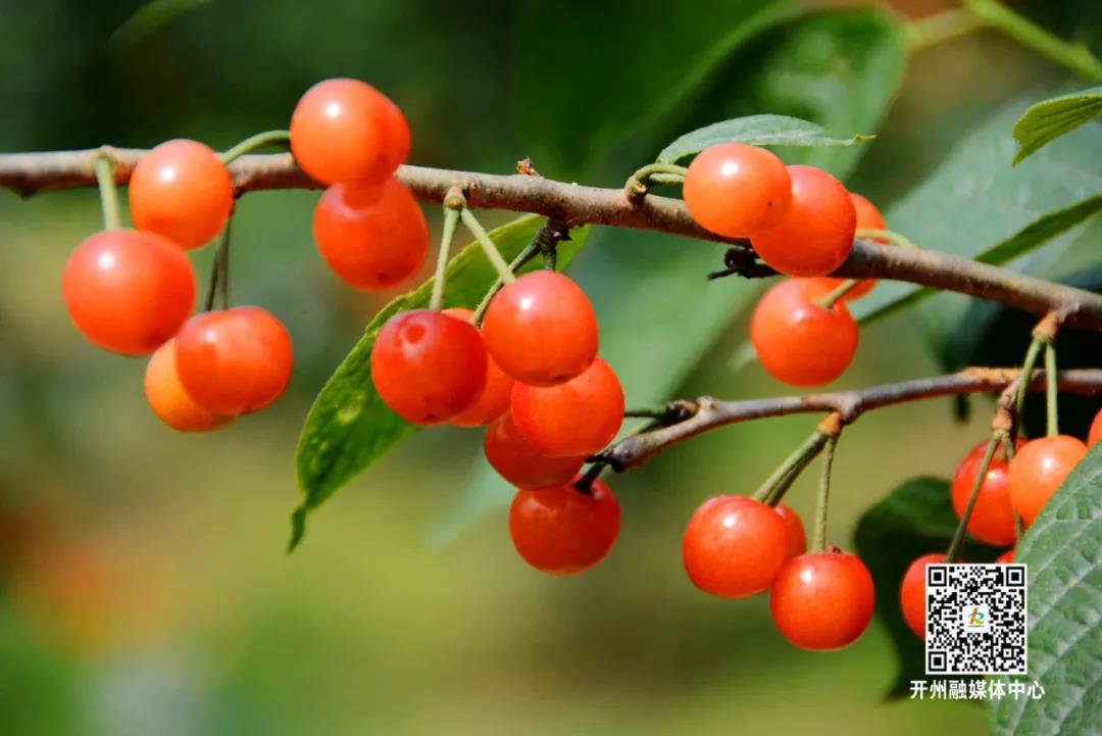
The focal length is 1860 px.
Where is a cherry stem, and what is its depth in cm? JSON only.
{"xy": [443, 257], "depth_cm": 19.7}
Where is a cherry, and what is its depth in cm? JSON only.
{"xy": [128, 290], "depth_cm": 18.7}
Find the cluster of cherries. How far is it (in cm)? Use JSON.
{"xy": [793, 249], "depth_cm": 20.8}
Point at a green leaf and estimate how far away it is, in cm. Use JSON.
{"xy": [353, 390], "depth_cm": 23.0}
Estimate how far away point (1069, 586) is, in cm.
19.6
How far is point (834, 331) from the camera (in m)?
0.26
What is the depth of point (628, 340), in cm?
30.1
